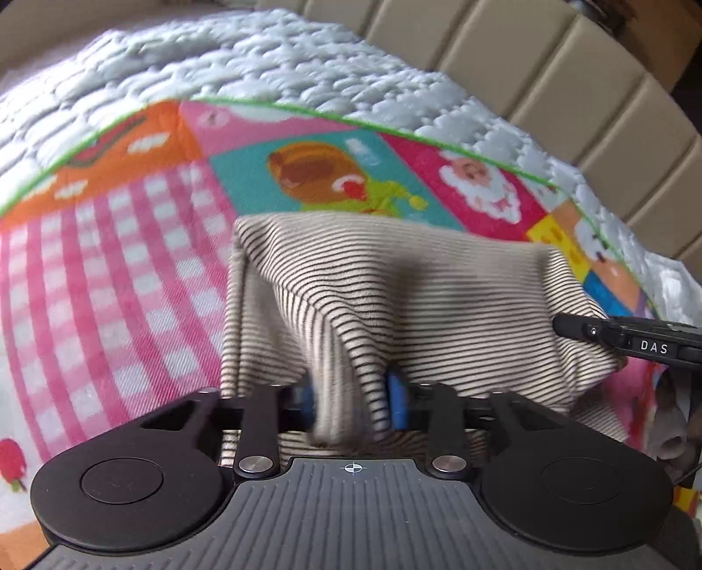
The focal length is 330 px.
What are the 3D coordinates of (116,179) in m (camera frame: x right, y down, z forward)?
(-0.186, -0.087, 0.200)

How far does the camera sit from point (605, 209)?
533mm

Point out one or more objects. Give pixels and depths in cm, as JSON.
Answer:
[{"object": "padded headboard", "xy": [549, 75], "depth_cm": 46.5}, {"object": "play mat", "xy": [110, 272], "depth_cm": 16.4}]

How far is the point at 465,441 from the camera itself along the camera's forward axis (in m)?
0.068

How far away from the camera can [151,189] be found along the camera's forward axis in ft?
0.682

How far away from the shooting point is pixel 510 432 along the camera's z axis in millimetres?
70

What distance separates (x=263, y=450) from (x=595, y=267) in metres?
0.485

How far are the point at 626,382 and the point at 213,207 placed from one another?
1.492ft

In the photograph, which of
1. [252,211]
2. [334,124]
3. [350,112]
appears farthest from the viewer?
[350,112]

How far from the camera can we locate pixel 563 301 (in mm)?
185

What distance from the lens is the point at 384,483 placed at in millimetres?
57

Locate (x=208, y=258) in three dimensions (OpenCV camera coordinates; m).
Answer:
(-0.093, -0.021, 0.199)

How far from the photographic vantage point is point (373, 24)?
1.826 feet

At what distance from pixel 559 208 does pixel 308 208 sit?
39.3 centimetres

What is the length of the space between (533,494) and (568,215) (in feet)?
1.651

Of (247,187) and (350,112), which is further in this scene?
(350,112)

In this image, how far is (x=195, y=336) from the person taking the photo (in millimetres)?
166
